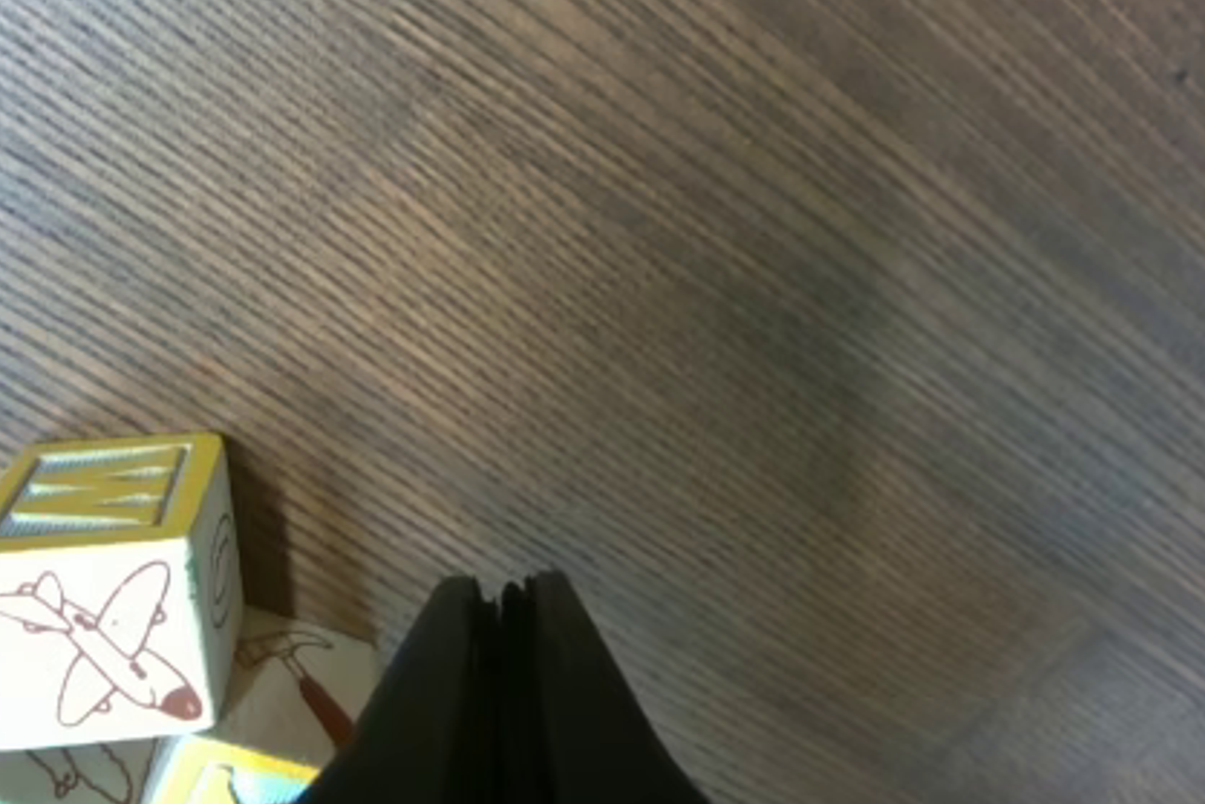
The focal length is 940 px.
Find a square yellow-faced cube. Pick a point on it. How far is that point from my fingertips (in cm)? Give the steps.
Where the fingertips would meet: at (499, 626), depth ≈ 9.5 cm
Square yellow-faced cube: at (93, 551), depth ≈ 11.4 cm
Ahead = object depth − fingertip depth = 11.4 − 9.5 = 1.9 cm
Right of the fingertips ≈ -5.0 cm
Down from the fingertips ≈ -0.2 cm
Distance = √(ahead² + right² + down²) = √(1.9² + (-5.0)² + (-0.2)²) = 5.4 cm
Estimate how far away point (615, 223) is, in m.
0.143
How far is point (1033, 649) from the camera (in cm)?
18.1
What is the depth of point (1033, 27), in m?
0.142
